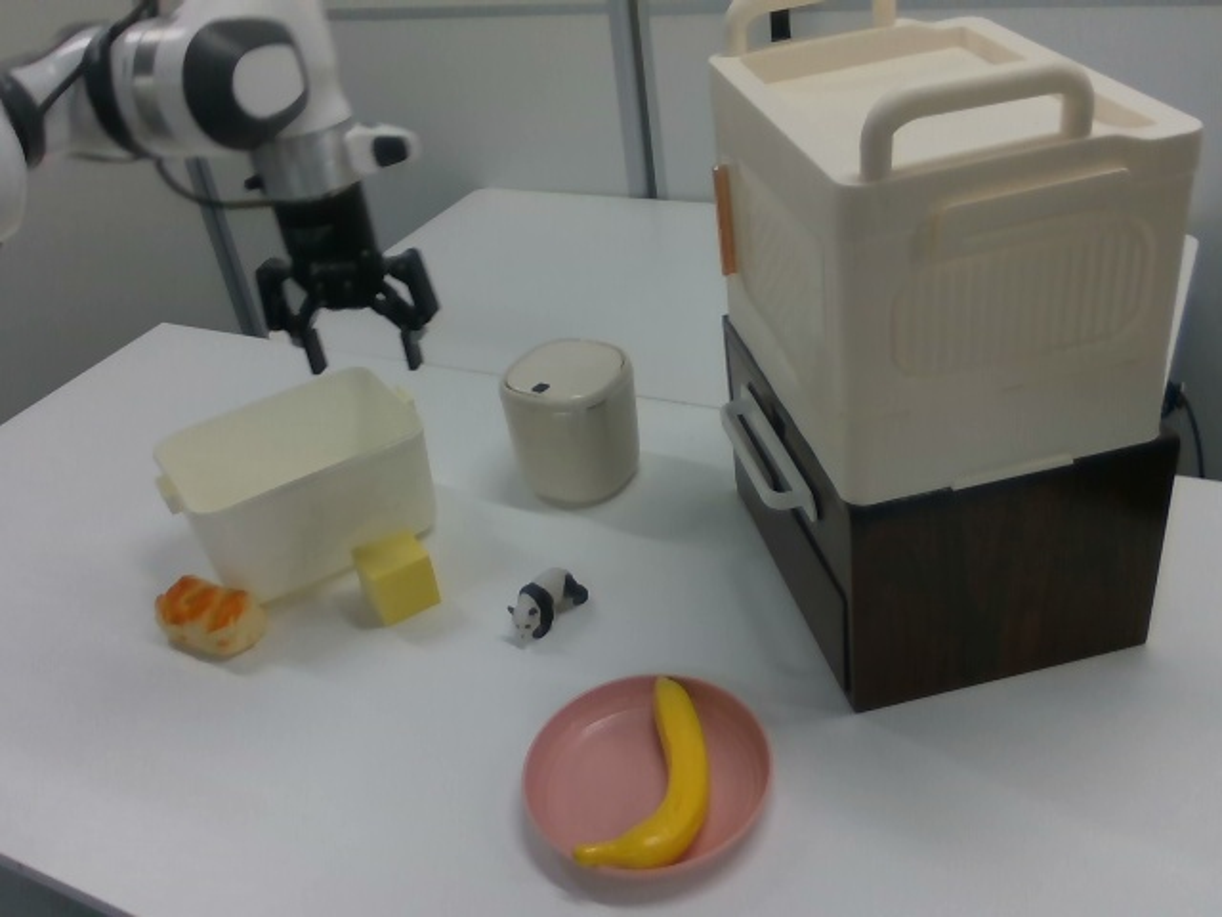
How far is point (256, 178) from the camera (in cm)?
91.5
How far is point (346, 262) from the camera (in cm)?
96.5
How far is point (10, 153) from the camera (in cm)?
64.0
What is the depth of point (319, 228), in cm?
92.6
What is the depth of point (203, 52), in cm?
77.8
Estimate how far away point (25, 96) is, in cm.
78.1
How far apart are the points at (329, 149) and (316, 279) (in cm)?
11.8
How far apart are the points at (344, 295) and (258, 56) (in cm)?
22.8
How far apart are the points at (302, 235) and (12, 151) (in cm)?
30.1
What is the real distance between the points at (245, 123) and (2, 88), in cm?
15.3
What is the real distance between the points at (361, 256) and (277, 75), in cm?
17.8
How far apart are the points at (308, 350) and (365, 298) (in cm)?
8.4
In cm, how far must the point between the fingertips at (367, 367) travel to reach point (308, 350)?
5.3
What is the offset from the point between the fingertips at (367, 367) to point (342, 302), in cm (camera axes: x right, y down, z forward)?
-1.2, -5.2, -4.3
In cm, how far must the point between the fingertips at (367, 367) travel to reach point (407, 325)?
7.0
